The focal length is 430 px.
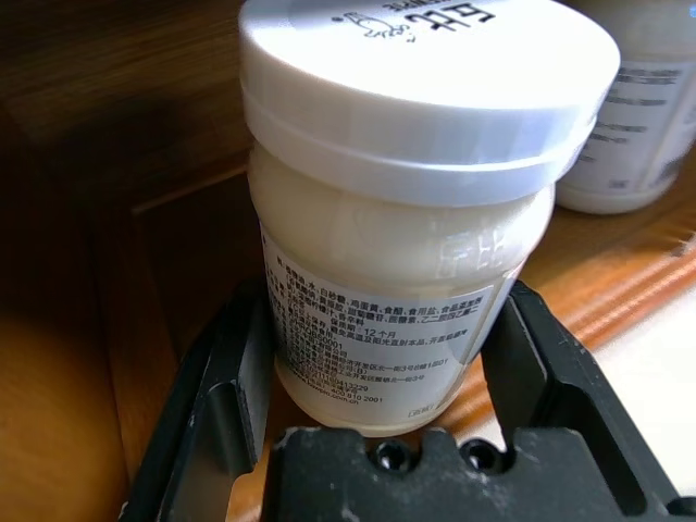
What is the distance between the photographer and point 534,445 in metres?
0.060

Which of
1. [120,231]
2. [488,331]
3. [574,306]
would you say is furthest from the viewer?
[120,231]

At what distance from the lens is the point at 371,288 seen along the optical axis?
0.065 m

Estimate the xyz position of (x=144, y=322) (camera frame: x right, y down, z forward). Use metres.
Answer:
(-0.071, 0.021, 0.148)

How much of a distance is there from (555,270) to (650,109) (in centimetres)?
5.6

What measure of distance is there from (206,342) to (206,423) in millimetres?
16

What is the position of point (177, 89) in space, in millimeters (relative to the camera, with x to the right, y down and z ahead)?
(-69, -70, 170)

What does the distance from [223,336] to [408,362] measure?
34 millimetres

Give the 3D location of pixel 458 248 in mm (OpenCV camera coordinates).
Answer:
(16, -2, 61)

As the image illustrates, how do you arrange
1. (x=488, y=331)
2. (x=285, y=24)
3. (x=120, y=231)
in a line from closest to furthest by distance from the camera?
(x=285, y=24) → (x=488, y=331) → (x=120, y=231)

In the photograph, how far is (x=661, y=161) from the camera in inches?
5.54

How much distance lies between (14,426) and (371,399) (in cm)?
7.1

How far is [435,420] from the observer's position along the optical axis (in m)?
0.113

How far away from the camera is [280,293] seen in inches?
3.08

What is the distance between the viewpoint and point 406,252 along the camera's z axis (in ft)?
0.199

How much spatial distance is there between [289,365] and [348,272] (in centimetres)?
3.9

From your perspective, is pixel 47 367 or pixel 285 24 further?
pixel 47 367

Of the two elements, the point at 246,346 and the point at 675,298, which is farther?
the point at 675,298

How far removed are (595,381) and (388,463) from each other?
0.119 ft

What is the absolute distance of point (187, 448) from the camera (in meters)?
0.061

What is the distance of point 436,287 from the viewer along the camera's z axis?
2.53 inches

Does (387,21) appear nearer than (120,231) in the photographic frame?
Yes

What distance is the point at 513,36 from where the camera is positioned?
0.208 feet
